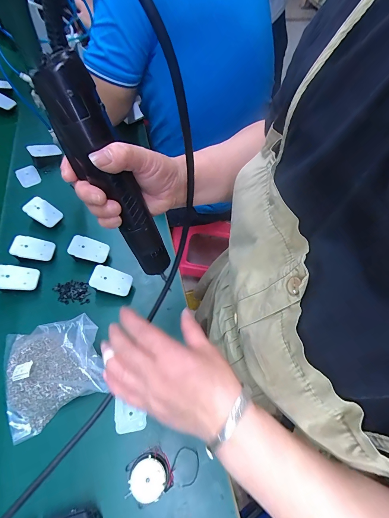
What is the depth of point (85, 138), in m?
0.228
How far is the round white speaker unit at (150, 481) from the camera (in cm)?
35.0
